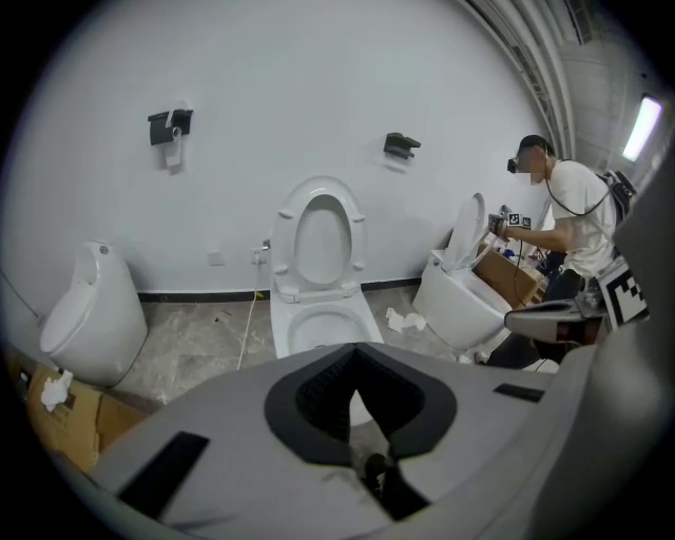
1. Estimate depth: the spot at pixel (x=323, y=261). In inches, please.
23.8 inches.
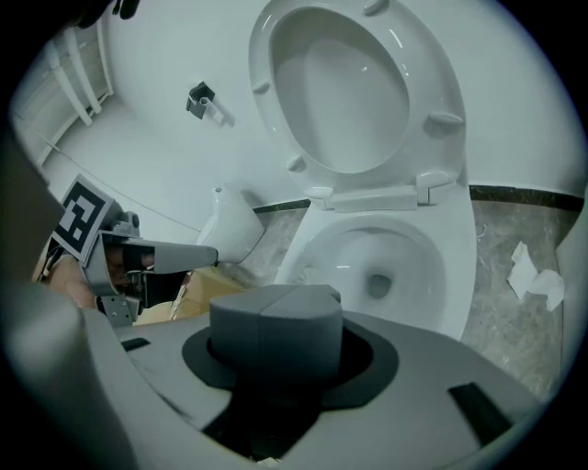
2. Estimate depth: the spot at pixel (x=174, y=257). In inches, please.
4.5 inches.
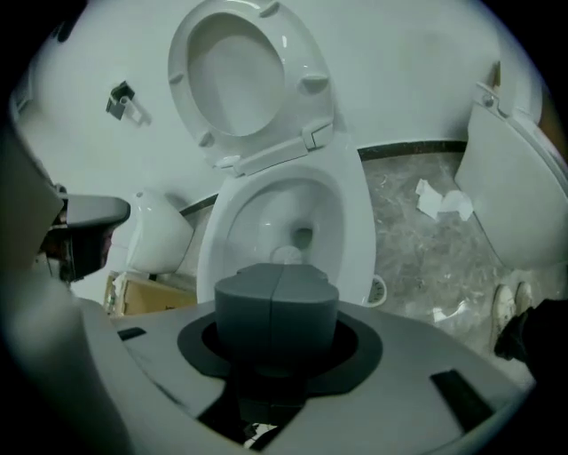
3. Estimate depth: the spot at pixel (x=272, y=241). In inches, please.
17.1 inches.
